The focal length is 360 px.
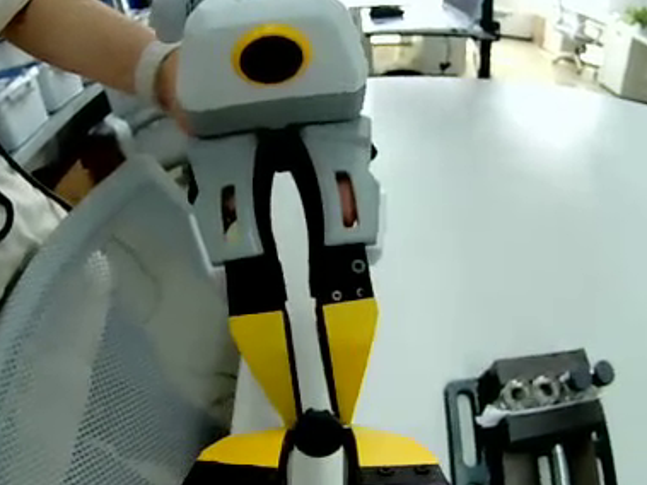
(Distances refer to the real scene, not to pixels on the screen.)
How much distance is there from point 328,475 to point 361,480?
17.6 cm

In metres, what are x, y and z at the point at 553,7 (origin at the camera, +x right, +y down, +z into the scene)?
(2.827, -2.881, 3.052)

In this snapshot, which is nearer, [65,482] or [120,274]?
[65,482]

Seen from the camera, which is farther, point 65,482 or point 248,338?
point 65,482

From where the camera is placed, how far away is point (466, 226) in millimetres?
375

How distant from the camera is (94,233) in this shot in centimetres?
23.6

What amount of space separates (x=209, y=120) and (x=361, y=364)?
112 mm

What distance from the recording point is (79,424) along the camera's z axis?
0.183 metres

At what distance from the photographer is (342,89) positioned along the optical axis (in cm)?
13.1

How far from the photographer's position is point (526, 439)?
0.581 feet

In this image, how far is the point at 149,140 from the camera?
1377 millimetres

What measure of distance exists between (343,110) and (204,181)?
0.218ft

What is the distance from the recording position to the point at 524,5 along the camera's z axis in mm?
3227

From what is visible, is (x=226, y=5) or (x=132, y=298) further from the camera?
(x=132, y=298)

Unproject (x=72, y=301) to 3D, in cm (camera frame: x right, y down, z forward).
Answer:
(-18.2, 4.1, 21.5)

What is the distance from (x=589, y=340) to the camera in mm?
259

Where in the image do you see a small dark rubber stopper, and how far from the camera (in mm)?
(318, 431), 113 mm

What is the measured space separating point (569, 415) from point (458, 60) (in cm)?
117.5
